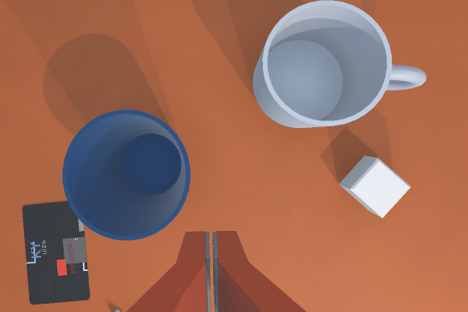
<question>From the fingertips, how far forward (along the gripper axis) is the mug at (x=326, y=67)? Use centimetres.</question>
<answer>20.8 cm</answer>
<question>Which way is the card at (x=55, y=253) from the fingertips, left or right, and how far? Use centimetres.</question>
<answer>left by 13.1 cm</answer>
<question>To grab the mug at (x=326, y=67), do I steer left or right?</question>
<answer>right</answer>
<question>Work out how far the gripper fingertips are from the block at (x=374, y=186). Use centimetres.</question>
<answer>20.6 cm</answer>
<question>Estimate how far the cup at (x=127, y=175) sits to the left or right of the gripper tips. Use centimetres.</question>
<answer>left by 6.8 cm</answer>
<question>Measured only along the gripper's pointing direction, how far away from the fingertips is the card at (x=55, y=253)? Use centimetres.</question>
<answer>19.1 cm</answer>
